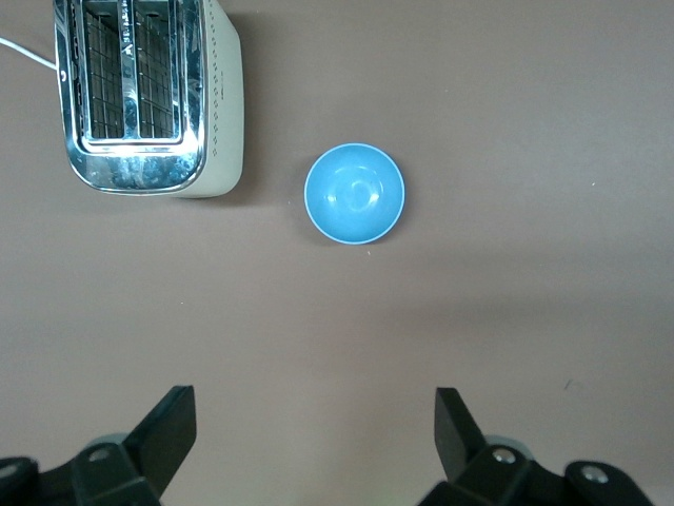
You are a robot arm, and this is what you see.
Let's figure out how wide the blue bowl is.
=> 5.4 inches.
How much distance separates the camera from the blue bowl?
=> 23.2 inches.
